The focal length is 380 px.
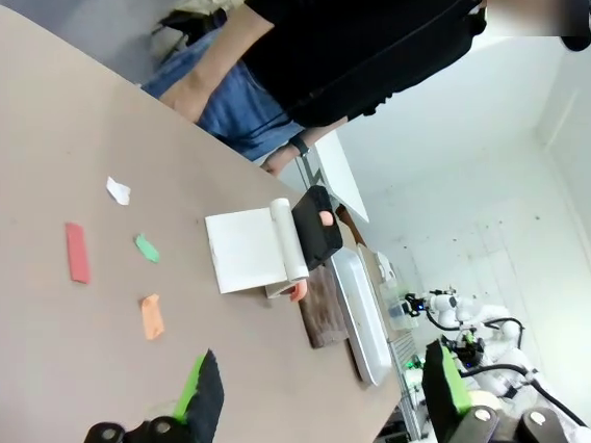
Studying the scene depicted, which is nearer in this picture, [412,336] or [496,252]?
[412,336]

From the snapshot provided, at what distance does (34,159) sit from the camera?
0.261m

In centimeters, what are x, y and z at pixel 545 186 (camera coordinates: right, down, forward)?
(258.0, -38.2, 330.3)

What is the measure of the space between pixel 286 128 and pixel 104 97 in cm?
48.6

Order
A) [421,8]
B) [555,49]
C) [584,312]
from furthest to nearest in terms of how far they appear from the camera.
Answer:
1. [584,312]
2. [555,49]
3. [421,8]

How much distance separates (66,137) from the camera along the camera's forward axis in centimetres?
30.3

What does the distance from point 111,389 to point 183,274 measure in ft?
0.542

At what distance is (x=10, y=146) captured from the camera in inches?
9.42

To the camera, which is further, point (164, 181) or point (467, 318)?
point (467, 318)

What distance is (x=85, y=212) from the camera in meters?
0.298

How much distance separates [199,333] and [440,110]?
9.962 feet

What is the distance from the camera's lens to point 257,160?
890 millimetres

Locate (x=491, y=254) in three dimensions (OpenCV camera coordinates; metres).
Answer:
(1.988, 0.318, 3.472)

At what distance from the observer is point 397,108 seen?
9.348ft

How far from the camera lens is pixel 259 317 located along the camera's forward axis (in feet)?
1.666

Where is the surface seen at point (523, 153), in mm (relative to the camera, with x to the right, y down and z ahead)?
(2409, -739, 3453)

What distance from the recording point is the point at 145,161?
0.406 metres

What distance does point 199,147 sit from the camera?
0.537 metres

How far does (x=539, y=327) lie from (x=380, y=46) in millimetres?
3585

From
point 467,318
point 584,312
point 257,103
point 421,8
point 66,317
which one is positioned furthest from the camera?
point 584,312

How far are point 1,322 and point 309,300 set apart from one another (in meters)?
0.527

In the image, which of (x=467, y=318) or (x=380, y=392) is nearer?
(x=380, y=392)

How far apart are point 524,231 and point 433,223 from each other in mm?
987
